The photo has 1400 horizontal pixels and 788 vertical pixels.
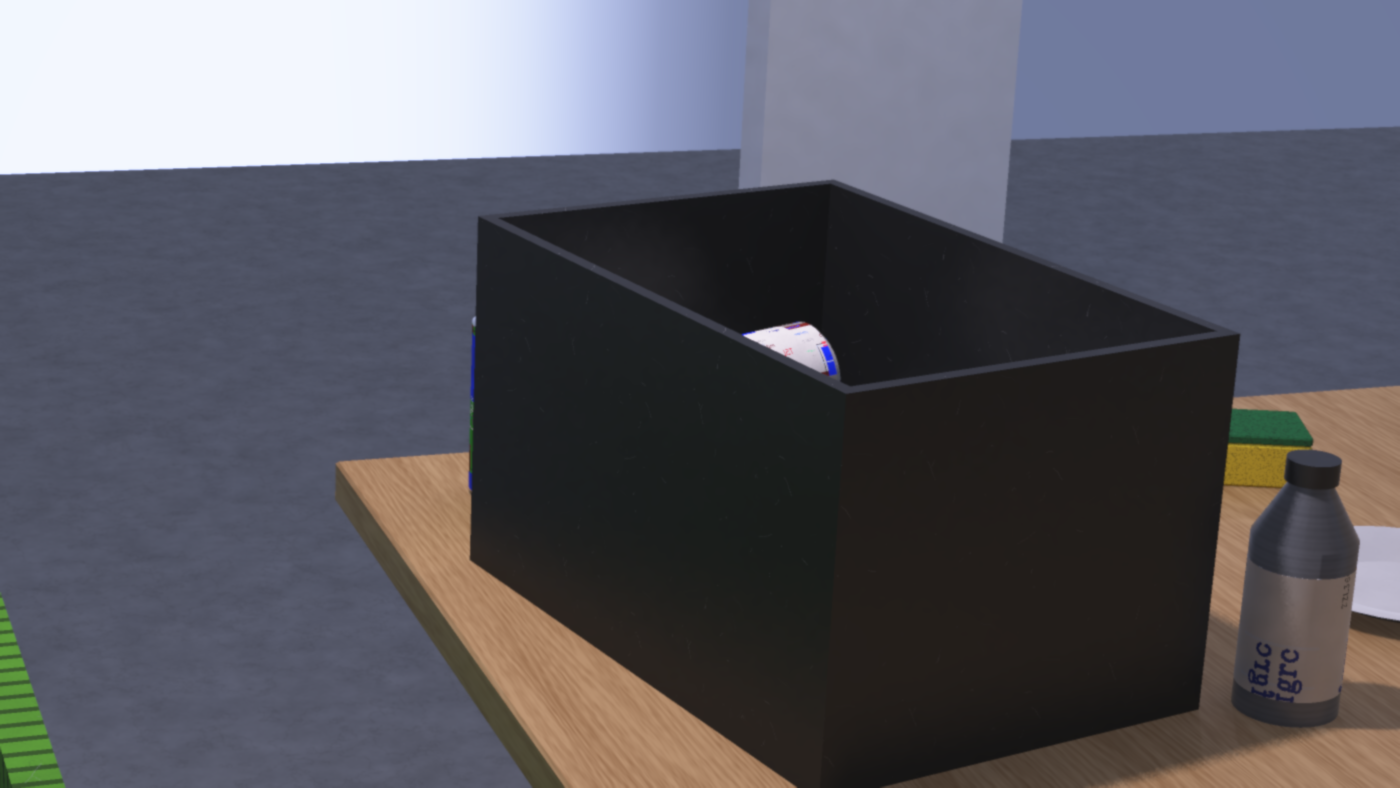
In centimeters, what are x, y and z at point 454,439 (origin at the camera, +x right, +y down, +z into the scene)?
(-39.8, 7.4, 450.9)

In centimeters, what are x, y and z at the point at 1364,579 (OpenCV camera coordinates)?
(42.0, 11.7, 175.9)

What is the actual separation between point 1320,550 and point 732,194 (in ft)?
1.465

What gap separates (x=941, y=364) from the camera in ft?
5.611

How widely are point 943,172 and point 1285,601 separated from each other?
223.9 cm

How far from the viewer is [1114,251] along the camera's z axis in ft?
19.334

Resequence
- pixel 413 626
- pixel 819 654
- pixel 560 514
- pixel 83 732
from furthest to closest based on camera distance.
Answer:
pixel 413 626 → pixel 83 732 → pixel 560 514 → pixel 819 654

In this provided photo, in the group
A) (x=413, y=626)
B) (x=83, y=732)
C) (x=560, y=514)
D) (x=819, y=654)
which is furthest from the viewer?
(x=413, y=626)

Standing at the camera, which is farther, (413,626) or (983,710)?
(413,626)

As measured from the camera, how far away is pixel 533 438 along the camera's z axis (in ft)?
5.371

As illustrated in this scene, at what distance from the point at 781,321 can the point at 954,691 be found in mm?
405

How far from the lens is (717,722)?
1.500 meters

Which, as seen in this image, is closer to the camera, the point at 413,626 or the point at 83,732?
the point at 83,732

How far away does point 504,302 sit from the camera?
5.402 ft

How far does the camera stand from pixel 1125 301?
1558 mm

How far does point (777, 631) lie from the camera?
1.438m

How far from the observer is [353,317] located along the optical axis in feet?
16.894

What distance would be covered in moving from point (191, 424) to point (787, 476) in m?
3.226

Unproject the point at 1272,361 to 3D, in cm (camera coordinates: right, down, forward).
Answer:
(106.2, -6.0, 516.1)

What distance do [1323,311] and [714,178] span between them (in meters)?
1.508

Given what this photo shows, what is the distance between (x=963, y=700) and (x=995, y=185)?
7.728 ft

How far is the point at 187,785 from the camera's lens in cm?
326.2
